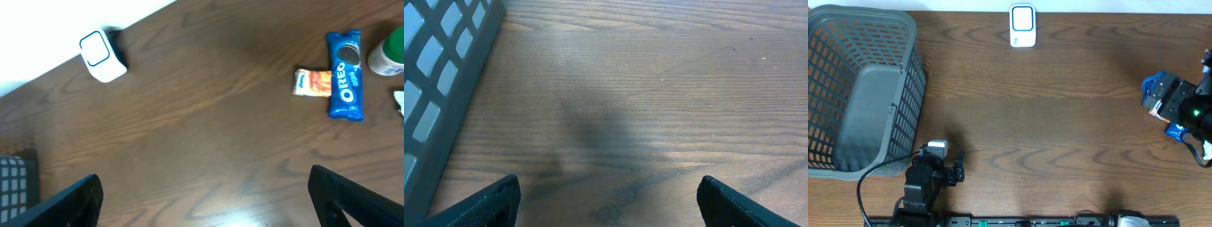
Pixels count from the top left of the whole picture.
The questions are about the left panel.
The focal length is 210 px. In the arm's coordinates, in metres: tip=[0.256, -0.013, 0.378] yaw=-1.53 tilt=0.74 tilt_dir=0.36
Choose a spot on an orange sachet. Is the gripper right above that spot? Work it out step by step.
Orange sachet: pixel (313, 82)
Where the gripper would land: (249, 172)
Offset right in the image ≈ 0.148 m
Offset up in the image ≈ 0.187 m
Image right, in the arm's axes = (cos(yaw), sin(yaw)) = (cos(-1.53), sin(-1.53)) = (0.041, -0.999)
Image up, in the arm's axes = (-sin(yaw), cos(yaw)) = (0.999, 0.041)
Move = offset right × image right + offset up × image up = 0.148 × (0.041, -0.999) + 0.187 × (0.999, 0.041) = (0.193, -0.140) m
New position = tip + move = (0.256, -0.013) + (0.193, -0.140) = (0.449, -0.153) m
Length of the move = √(0.193² + (-0.140)²) = 0.238 m
Lined up (within 0.02 m)? 0.238 ≥ 0.02, so no
